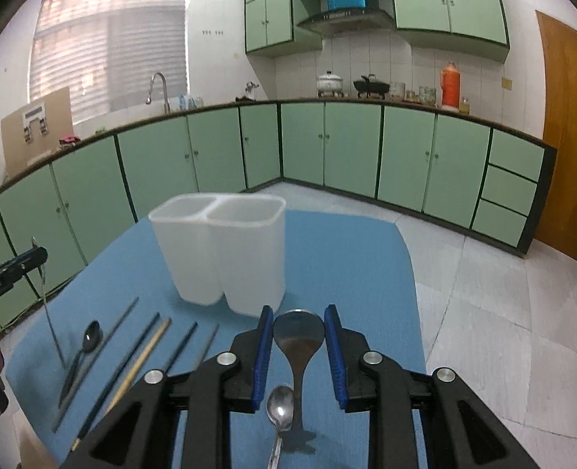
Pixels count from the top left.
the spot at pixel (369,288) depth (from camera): 30.6 centimeters
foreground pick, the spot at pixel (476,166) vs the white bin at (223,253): the white bin at (223,253)
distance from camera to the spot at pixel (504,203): 107.0 centimeters
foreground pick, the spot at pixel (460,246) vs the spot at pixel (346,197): the spot at pixel (460,246)
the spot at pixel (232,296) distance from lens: 27.0 centimeters
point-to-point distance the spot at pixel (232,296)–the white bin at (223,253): 6.2 centimeters
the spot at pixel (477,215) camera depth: 124.4 centimeters
